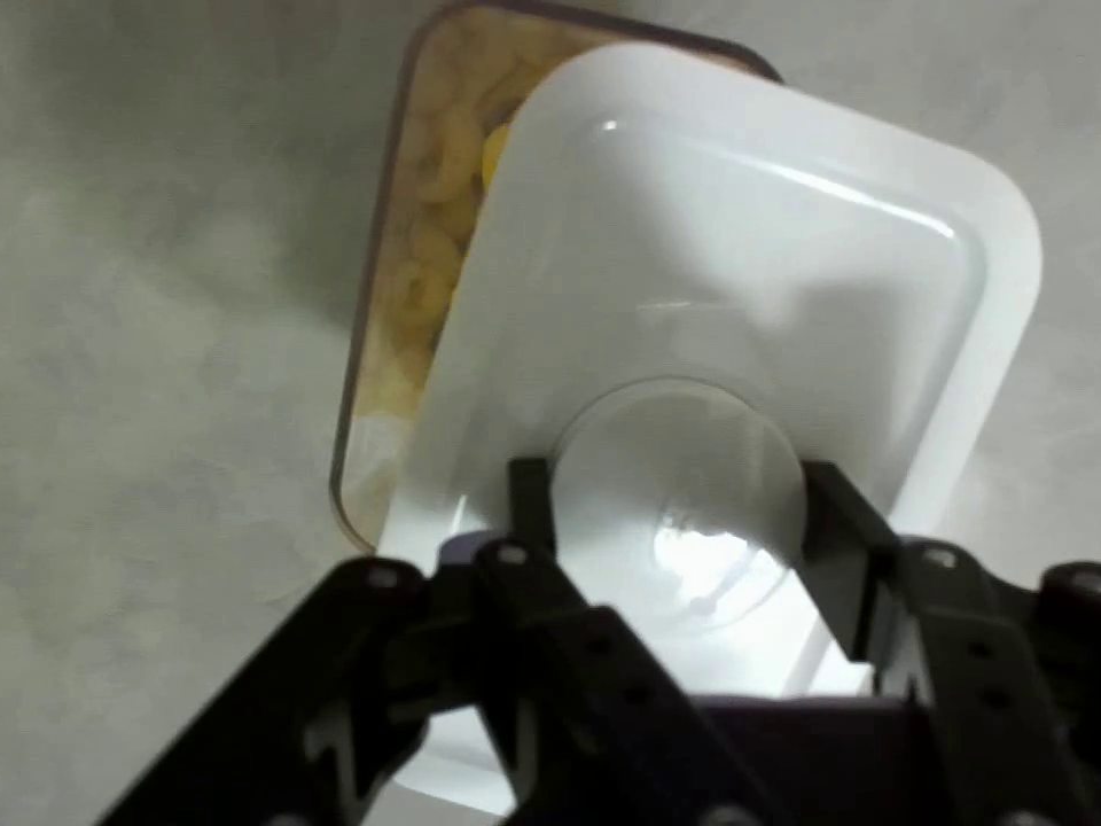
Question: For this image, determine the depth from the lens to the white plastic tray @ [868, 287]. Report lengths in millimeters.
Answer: 168

